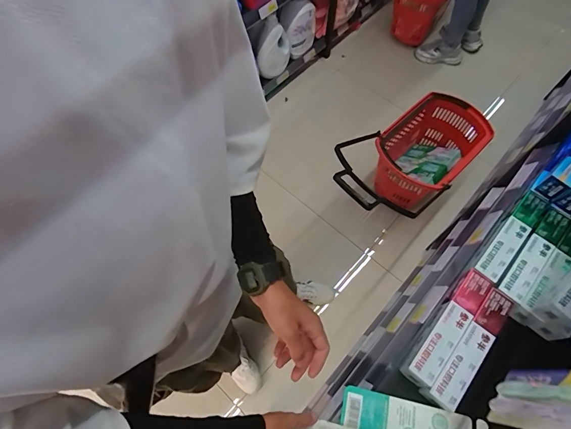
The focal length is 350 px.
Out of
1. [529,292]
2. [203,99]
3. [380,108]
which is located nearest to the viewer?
[203,99]

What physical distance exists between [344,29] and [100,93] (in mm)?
2043

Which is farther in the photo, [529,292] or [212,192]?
[529,292]

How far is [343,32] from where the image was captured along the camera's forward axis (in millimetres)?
1983

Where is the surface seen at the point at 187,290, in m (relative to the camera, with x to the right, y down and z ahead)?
(-0.101, 0.078, 0.360)

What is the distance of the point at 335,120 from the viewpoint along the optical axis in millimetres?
1891

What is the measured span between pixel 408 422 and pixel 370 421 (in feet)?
0.207

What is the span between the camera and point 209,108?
0.326 metres

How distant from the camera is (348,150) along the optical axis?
4.515 feet

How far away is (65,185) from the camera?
0.688 feet

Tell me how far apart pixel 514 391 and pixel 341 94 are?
1.788 m

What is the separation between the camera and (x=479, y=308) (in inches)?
24.57

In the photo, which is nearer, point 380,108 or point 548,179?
point 548,179

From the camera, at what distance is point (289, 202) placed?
1.661 meters

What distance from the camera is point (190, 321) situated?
0.458m

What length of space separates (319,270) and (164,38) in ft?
4.554

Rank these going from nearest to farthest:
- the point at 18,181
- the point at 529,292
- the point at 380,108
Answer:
the point at 18,181
the point at 529,292
the point at 380,108

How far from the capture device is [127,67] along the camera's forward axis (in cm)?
22.6

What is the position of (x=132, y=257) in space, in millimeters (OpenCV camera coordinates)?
(-124, 35, 283)

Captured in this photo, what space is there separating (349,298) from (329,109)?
1022mm

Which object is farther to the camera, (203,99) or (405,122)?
(405,122)

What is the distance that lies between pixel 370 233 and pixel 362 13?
1296 mm

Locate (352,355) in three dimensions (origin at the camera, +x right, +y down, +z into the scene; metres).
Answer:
(0.235, 0.496, 1.228)
